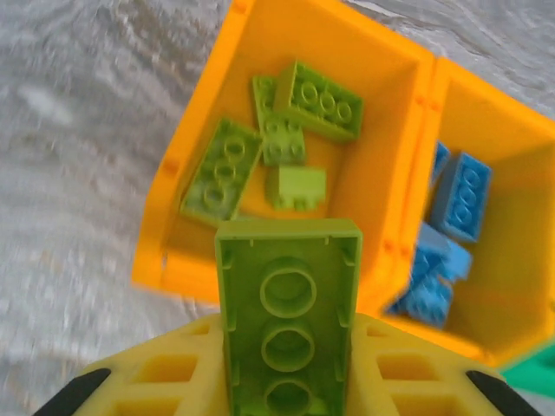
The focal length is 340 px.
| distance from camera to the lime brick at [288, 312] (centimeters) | 7.5 |
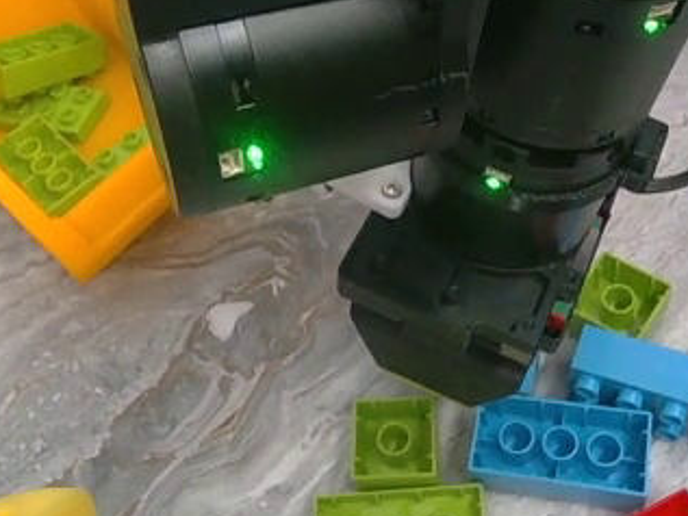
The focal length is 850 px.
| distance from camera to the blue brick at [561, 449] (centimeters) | 31.3 |
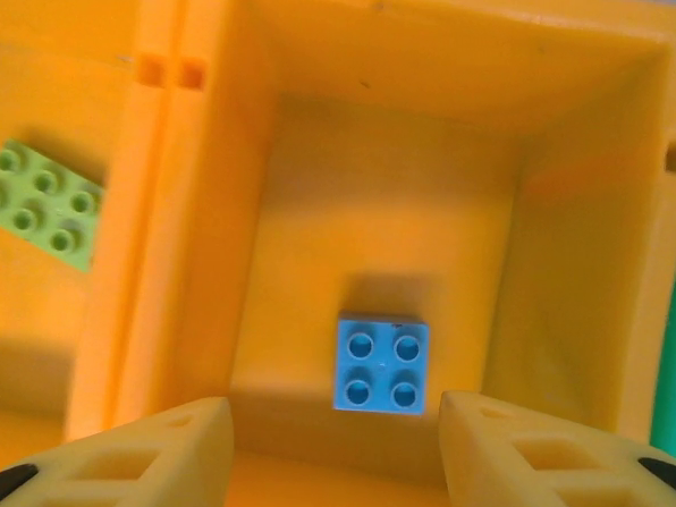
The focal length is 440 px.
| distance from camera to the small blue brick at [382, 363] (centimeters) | 15.4 |
